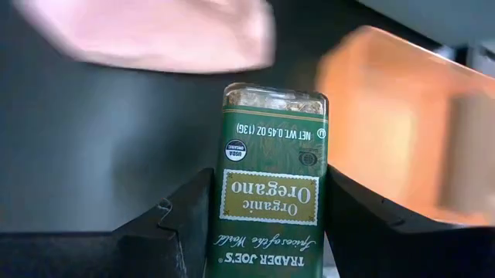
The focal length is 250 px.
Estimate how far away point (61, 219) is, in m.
0.222
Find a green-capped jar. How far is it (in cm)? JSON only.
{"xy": [265, 236], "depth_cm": 8.8}
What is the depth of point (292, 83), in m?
0.298
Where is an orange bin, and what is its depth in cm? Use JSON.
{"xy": [411, 140], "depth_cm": 36.2}
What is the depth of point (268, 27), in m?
0.287
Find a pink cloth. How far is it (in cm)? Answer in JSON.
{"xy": [179, 35], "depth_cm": 20.5}
